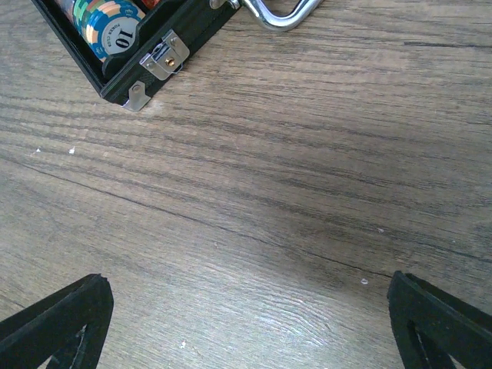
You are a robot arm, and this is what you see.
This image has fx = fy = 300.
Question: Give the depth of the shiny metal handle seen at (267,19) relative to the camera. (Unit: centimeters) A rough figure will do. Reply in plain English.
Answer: The distance from the camera to the shiny metal handle seen at (267,19) is 17 cm.

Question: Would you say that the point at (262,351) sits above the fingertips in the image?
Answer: No.

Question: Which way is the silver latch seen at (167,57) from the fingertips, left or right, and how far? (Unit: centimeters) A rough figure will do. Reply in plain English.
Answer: Measured left/right from the fingertips, the silver latch seen at (167,57) sits 5 cm left.

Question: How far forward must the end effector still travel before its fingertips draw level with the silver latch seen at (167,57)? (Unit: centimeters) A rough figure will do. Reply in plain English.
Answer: The axial distance from the jaws to the silver latch seen at (167,57) is 12 cm.

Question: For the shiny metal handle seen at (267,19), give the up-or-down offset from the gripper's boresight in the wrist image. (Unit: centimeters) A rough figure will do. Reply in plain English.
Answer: In gripper coordinates, the vertical delta from the gripper's pointing axis to the shiny metal handle seen at (267,19) is 8 cm up.

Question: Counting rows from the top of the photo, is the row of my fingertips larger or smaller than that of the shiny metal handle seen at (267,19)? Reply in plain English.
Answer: The row number is larger for the fingertips.

